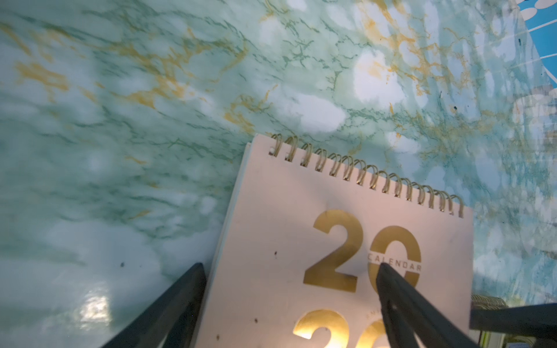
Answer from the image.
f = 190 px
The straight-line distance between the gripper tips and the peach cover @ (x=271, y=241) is 1.7 cm.
